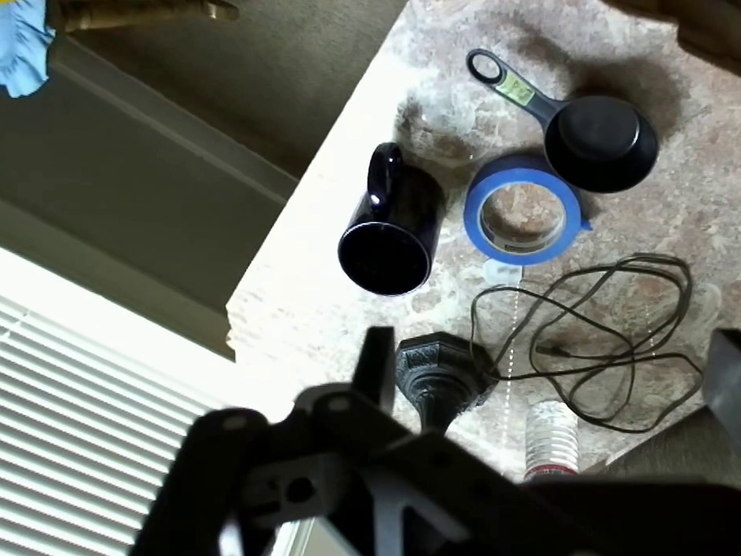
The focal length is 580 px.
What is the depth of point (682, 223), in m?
0.540
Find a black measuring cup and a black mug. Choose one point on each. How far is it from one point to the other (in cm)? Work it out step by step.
Black measuring cup: at (601, 146), depth ≈ 49.7 cm
Black mug: at (418, 197), depth ≈ 51.4 cm
Difference in the image plane ≈ 16.2 cm
Depth difference = 51.4 - 49.7 = 1.7 cm
Total distance = sqrt(difference in the image plane^2 + depth difference^2) = sqrt(16.2^2 + 1.7^2) = 16.3 cm
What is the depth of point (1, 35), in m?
0.632
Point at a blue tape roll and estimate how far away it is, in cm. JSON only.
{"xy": [475, 217], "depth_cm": 53.8}
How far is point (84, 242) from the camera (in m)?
0.884
